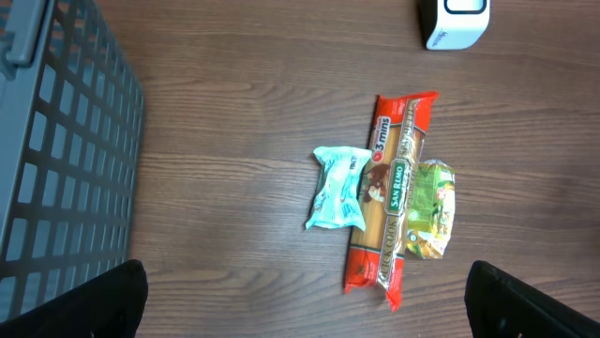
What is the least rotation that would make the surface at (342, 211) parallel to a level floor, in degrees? 5
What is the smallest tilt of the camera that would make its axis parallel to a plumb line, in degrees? 14
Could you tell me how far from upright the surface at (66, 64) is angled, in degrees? 11
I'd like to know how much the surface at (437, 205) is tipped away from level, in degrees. 8
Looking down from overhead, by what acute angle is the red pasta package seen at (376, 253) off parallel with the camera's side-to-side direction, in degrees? 75
